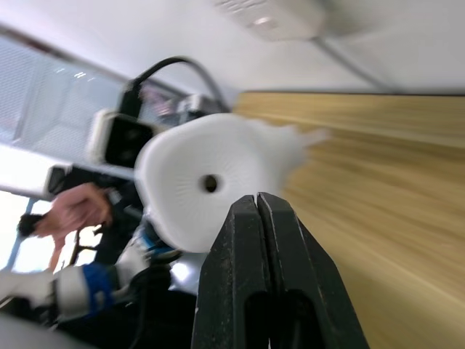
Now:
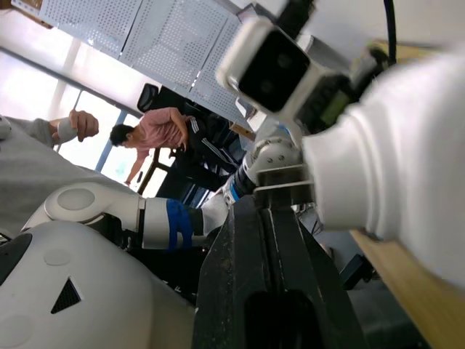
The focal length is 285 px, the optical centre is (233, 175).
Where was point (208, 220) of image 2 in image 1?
[124, 272]
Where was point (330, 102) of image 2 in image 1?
hidden
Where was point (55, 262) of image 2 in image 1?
out of view
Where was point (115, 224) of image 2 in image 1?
[28, 303]
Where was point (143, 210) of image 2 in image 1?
[58, 281]
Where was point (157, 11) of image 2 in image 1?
[51, 94]
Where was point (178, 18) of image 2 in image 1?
[75, 97]
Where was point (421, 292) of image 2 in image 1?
hidden
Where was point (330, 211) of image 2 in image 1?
moved
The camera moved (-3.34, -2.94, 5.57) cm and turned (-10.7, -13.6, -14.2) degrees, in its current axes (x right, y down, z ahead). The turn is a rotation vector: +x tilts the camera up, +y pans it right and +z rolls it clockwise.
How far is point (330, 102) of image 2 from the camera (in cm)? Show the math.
In image 1: hidden, so can't triangulate
Depth ≈ 16.5 cm
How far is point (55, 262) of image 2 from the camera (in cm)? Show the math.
In image 1: out of view, so can't triangulate
Depth ≈ 23.2 cm
